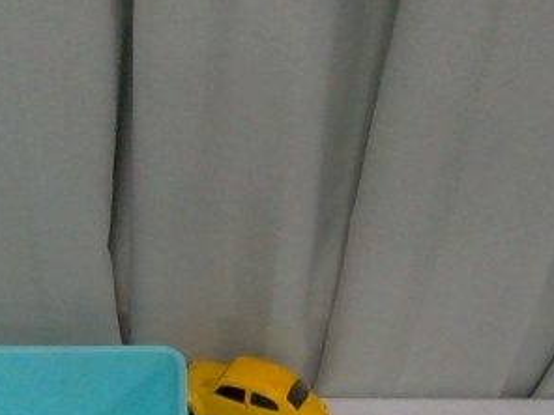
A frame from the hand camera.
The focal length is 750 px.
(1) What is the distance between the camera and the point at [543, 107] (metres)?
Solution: Roughly 0.426 metres.
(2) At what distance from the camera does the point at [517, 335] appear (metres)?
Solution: Roughly 0.506 metres.
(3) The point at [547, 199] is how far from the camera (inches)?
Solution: Roughly 17.9 inches.
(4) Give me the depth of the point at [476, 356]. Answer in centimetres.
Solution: Roughly 51.2 centimetres.
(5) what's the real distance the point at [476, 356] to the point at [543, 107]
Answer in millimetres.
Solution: Roughly 174 millimetres.
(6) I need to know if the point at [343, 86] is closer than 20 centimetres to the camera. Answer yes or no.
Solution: No.
